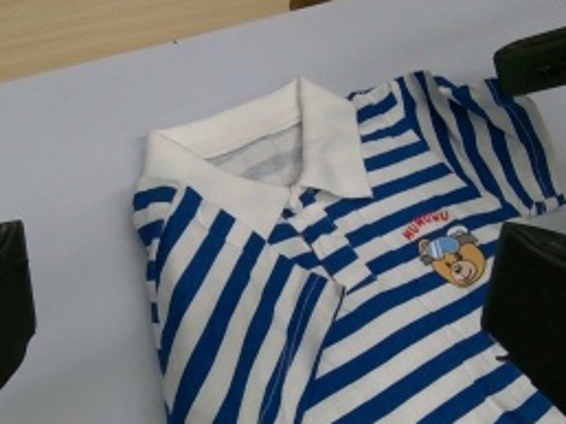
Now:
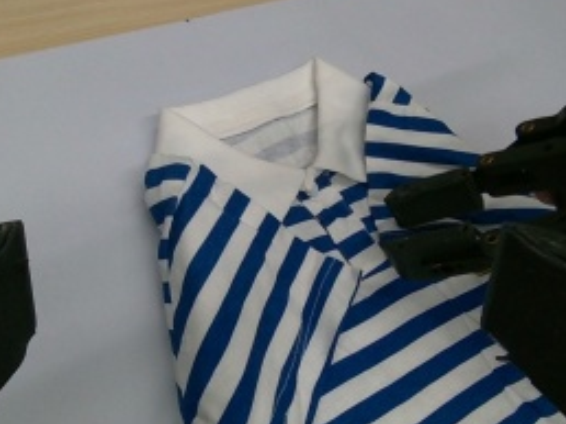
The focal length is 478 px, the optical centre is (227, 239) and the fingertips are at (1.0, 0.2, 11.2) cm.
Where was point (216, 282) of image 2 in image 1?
[202, 301]
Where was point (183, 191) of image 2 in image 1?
[170, 213]
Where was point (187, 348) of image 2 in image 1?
[174, 367]
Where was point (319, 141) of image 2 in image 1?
[304, 158]
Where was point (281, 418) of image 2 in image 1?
out of view
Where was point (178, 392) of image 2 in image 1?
[166, 409]
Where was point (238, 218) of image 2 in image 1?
[223, 238]
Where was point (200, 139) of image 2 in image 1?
[186, 160]
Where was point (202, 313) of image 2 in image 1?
[189, 332]
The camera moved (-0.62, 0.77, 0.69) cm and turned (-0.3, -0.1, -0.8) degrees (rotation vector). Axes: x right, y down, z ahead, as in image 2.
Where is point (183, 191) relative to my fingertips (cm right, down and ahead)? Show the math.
Match in image 1: (170, 213)
Lens distortion: small
Without the rotation = (170, 213) rotated by (0.3, 0.1, 0.8) degrees = (171, 210)
Disparity in y = 210 - 191 = 19 px
Pixels from centre = 210 - 239 = -29 px
Depth = (focal length * move down - pixels from centre * move ahead) / disparity = (478 * 0.77 - (-29) * 0.69) / 19 = (368.06 - (-20.01)) / 19 = 388.07 / 19 = 20.4 cm
Right of the camera = (x - centre x) * depth / focal length = (183 - 227) * 20.4 / 478 = -1.9 cm
Down from the camera = (y - centre y) * depth / focal length = (191 - 239) * 20.4 / 478 = -2.0 cm
From the fingertips = (right, down, depth) - fingertips = (-1.9, -2.0, 20.4) - (1.0, 0.2, 11.2) = (-2.9, -2.2, 9.2) cm
Between the fingers? no
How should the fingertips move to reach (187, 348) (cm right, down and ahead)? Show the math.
Match in image 1: (174, 367)
Lens distortion: small
Without the rotation = (174, 367) rotated by (0.3, 0.1, 0.8) degrees = (173, 364)
Disparity in y = 364 - 348 = 16 px
Pixels from centre = 364 - 239 = 125 px
Depth = (focal length * move down - pixels from centre * move ahead) / disparity = (478 * 0.77 - 125 * 0.69) / 16 = (368.06 - 86.25) / 16 = 281.81 / 16 = 17.6 cm
Right of the camera = (x - centre x) * depth / focal length = (187 - 227) * 17.6 / 478 = -1.5 cm
Down from the camera = (y - centre y) * depth / focal length = (348 - 239) * 17.6 / 478 = 4.0 cm
From the fingertips = (right, down, depth) - fingertips = (-1.5, 4.0, 17.6) - (1.0, 0.2, 11.2) = (-2.5, 3.8, 6.4) cm
Between the fingers? no
